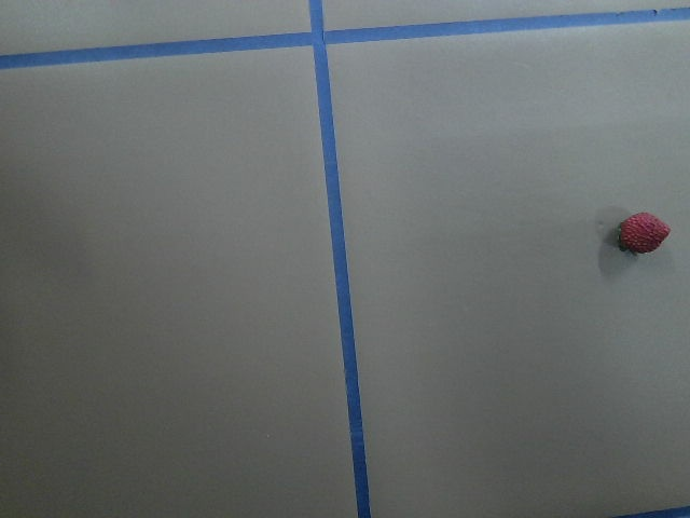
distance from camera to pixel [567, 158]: 15.2 inches.
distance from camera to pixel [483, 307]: 15.1 inches.
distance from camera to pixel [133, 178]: 14.4 inches.
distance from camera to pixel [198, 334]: 14.6 inches.
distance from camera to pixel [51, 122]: 14.2 inches.
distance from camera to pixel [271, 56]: 14.6 inches.
